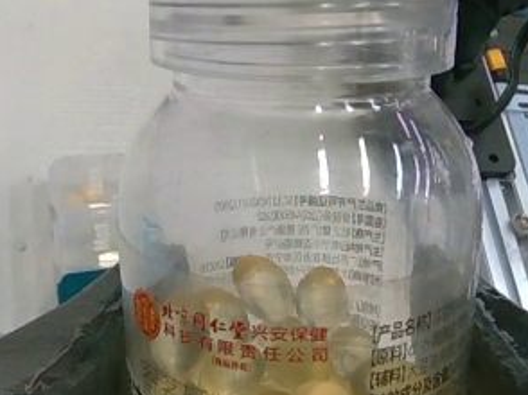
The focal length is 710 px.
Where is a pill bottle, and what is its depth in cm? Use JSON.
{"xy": [300, 214], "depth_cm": 8.2}
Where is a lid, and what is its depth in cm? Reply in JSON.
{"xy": [239, 9], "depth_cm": 7.8}
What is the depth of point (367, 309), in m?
0.083
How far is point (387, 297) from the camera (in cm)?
8.4
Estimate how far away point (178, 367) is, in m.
0.086
